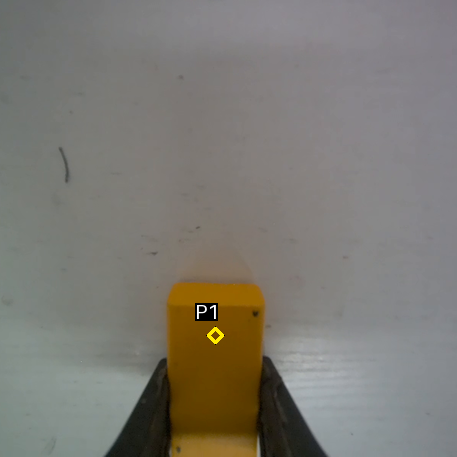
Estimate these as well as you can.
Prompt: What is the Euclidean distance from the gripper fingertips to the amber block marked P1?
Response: 1.1 inches.

